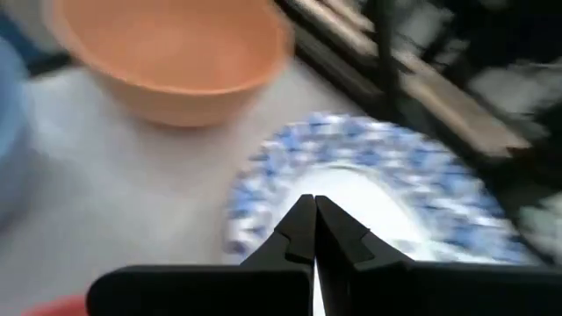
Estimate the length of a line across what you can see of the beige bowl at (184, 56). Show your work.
True span ≈ 11.9 cm
Opposite edges: (84, 63), (284, 63)
Span in pixels = 284 − 84 = 200 px
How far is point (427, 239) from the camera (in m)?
0.222
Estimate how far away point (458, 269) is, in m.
0.035
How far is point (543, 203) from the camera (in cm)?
27.9
